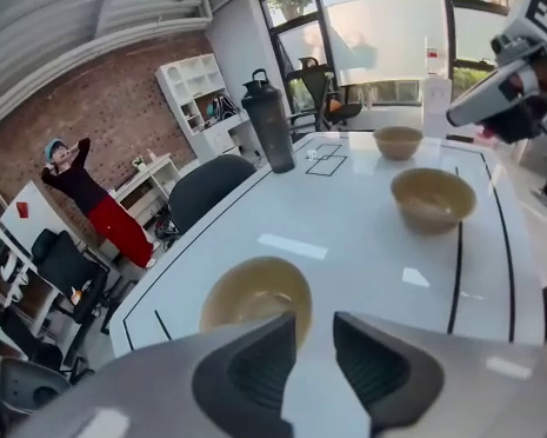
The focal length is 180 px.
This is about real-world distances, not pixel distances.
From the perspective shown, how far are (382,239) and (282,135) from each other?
0.31 metres

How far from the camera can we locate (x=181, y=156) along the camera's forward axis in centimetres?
282.4

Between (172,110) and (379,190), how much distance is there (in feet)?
10.74

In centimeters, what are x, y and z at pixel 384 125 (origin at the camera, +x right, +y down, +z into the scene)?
(149.9, -135.9, 203.1)

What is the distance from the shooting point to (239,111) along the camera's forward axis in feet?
8.99

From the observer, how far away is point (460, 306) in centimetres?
10.7

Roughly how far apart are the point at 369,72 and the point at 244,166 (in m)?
2.58

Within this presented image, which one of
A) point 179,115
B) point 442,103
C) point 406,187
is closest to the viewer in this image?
point 406,187

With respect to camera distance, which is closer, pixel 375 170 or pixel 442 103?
pixel 375 170

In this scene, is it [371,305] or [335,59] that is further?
[335,59]

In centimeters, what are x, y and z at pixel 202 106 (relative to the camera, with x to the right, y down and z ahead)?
(-125.8, -188.0, 275.1)

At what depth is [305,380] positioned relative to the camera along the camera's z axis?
0.436 feet

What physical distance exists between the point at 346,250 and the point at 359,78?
300.2 centimetres

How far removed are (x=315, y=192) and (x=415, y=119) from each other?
8.444 ft

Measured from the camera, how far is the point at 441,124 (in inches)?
52.15

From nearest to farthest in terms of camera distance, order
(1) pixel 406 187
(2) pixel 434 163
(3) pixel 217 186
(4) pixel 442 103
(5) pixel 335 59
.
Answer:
(1) pixel 406 187
(2) pixel 434 163
(3) pixel 217 186
(4) pixel 442 103
(5) pixel 335 59

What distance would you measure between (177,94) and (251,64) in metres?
1.28

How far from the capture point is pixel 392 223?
0.715 feet

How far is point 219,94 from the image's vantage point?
2.88 metres

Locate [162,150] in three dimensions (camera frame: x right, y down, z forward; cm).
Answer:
(-175.0, -105.4, 258.0)

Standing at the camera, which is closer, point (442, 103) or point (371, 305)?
point (371, 305)

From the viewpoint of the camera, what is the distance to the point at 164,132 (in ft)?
8.28

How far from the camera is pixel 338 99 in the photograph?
2213 millimetres
